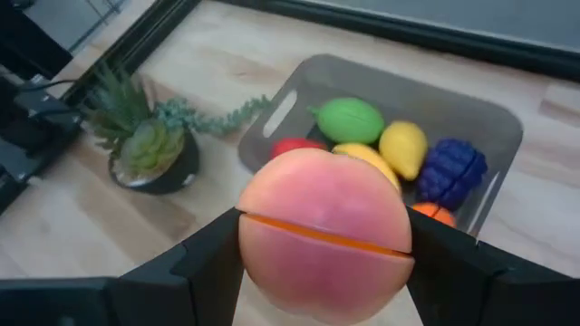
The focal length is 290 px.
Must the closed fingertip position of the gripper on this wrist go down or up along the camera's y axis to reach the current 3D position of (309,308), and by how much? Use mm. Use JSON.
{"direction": "down", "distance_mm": 21}

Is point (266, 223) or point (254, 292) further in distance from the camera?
point (254, 292)

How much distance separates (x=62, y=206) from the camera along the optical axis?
404 millimetres

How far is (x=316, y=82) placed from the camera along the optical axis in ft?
0.993

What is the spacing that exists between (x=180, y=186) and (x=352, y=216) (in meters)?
0.302

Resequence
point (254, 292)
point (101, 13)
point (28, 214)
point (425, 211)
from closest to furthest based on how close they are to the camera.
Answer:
point (425, 211), point (254, 292), point (28, 214), point (101, 13)

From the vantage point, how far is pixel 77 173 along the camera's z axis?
42.7cm

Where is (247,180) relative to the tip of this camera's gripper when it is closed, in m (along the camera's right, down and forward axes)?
(-0.061, 0.000, 0.236)

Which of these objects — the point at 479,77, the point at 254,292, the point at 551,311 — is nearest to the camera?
the point at 551,311

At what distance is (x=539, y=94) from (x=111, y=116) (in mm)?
445

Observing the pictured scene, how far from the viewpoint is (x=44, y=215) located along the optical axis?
406 mm

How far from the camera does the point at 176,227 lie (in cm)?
34.2

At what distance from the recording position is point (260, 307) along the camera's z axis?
27.8 centimetres

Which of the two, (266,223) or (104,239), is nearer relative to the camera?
(266,223)

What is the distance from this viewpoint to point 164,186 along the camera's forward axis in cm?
32.4

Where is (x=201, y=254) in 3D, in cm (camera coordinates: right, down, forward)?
(-2.1, 2.1, 6.8)

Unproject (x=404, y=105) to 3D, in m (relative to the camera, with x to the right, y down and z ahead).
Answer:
(0.107, -0.056, 0.277)

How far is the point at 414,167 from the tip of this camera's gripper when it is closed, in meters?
0.184

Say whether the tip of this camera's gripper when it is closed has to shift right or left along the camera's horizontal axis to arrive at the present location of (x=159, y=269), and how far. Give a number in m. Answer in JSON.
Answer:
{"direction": "left", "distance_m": 0.038}

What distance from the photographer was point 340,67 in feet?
0.945

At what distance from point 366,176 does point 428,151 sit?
209mm

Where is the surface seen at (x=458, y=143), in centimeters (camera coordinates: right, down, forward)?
(14.1, -1.8, 24.8)

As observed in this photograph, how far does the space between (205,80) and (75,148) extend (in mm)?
228

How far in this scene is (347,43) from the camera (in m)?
0.399

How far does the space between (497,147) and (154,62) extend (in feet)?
1.651

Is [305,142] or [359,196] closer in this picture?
[359,196]
